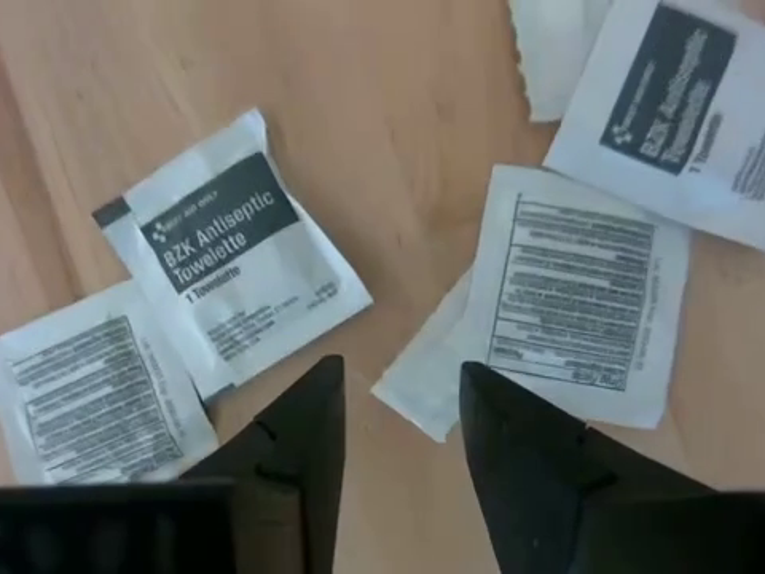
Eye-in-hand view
> Operator question: is the white packet seen at x=249, y=281 to the gripper's left in this view? (Y/N)
Y
> How far in the gripper's pointing direction does the white packet seen at x=249, y=281 lie beyond the fingertips (cm)? Number only.
2.4
